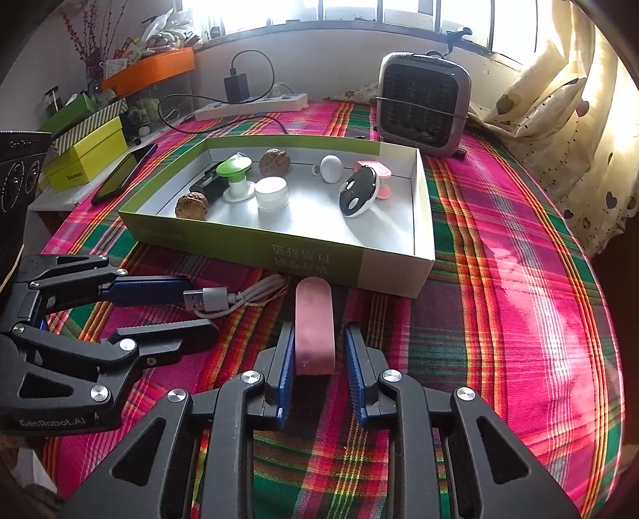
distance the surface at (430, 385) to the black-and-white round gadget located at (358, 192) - 137 millimetres
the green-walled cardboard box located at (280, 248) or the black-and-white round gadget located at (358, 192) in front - the green-walled cardboard box
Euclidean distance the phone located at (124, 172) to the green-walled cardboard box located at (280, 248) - 354 millimetres
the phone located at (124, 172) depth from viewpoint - 281 millimetres
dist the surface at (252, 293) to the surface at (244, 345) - 31 millimetres
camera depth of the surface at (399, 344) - 123 millimetres
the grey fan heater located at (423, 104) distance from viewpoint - 224 millimetres
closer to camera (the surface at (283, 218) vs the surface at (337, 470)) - the surface at (337, 470)
